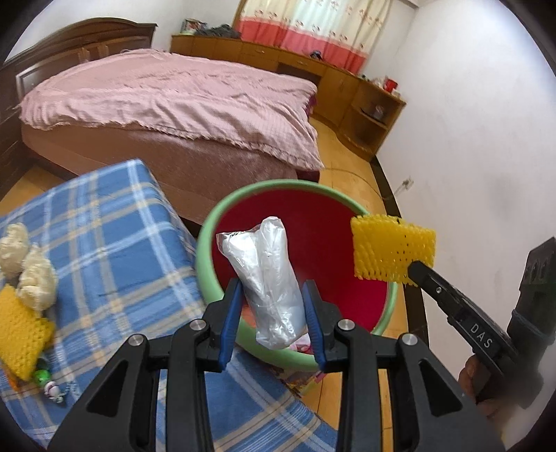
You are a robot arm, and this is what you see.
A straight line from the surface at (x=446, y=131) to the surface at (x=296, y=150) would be 1202 mm long.
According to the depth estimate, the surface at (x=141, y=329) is 144 mm from the camera.
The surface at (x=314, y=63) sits 2044 mm from the camera.
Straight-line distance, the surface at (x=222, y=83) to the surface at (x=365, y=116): 1623 mm.
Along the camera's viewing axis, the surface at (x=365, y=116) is 1877 mm out.
